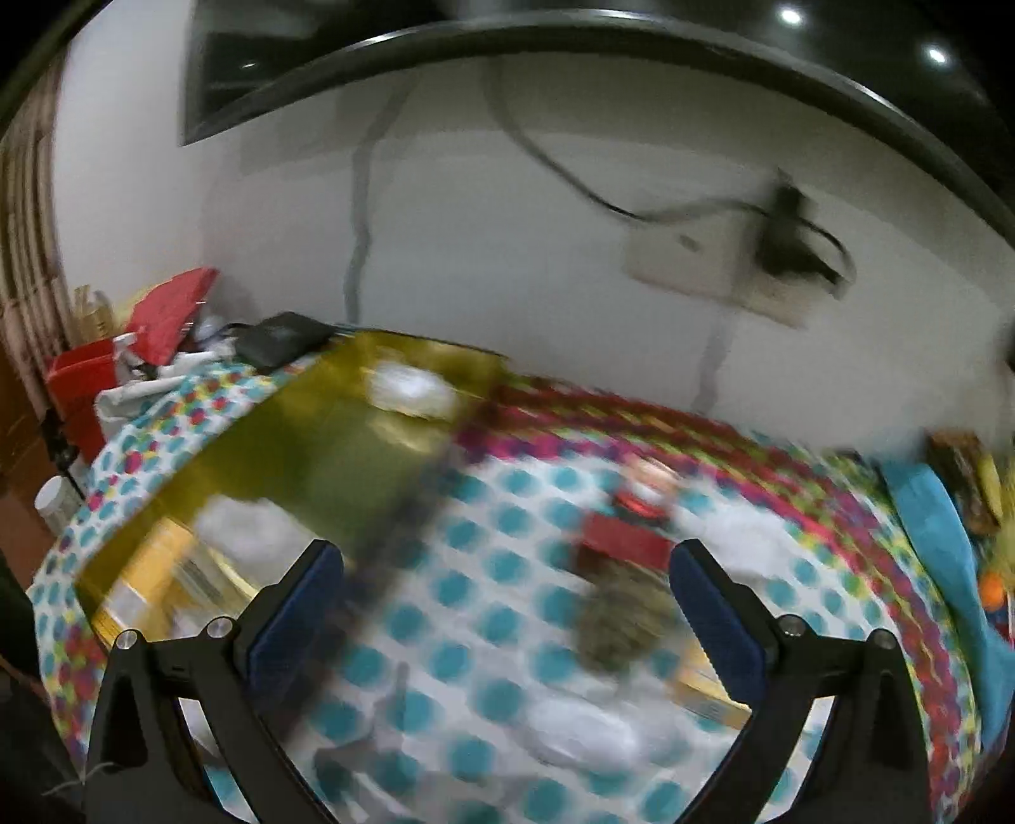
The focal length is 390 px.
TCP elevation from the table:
9.4 centimetres
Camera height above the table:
20.3 centimetres
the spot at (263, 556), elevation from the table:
4.2 centimetres
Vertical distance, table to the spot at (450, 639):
0.0 centimetres
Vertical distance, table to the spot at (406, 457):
0.0 centimetres
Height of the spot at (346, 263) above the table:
9.9 centimetres
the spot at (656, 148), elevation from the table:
23.6 centimetres
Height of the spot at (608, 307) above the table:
8.4 centimetres
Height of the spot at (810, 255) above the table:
18.5 centimetres
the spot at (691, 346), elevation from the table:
6.5 centimetres
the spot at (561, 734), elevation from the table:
3.0 centimetres
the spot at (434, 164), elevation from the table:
20.8 centimetres
